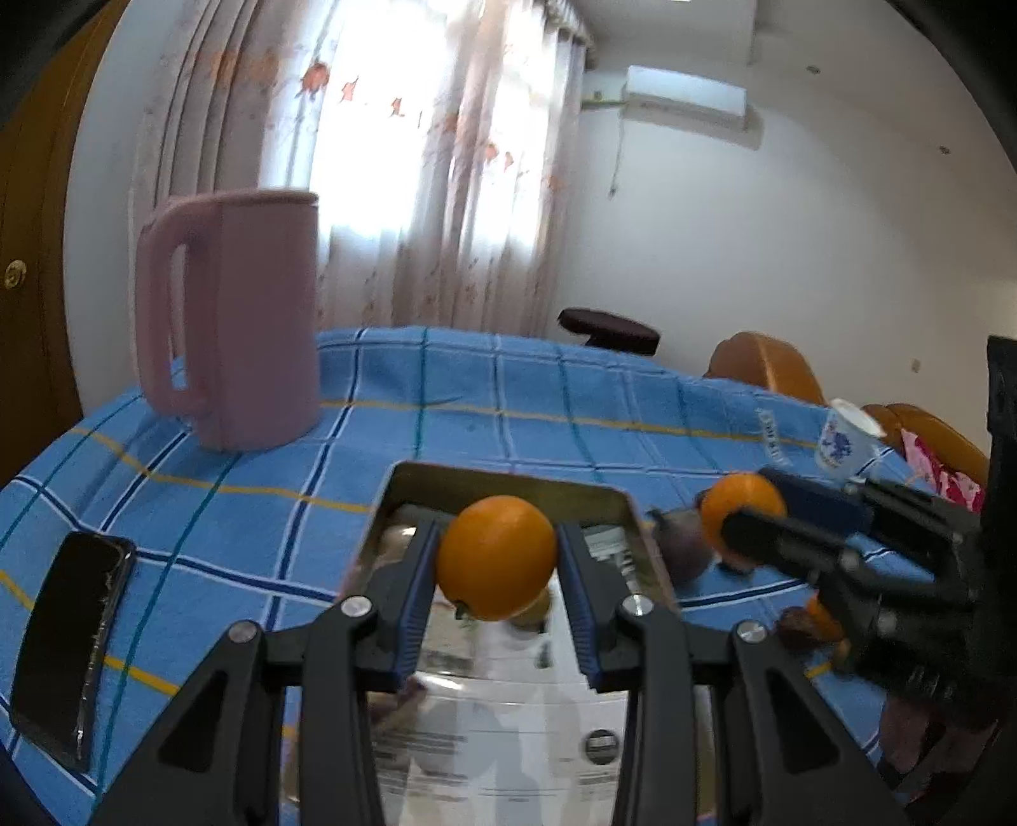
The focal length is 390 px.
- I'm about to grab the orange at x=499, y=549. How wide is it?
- 33 mm
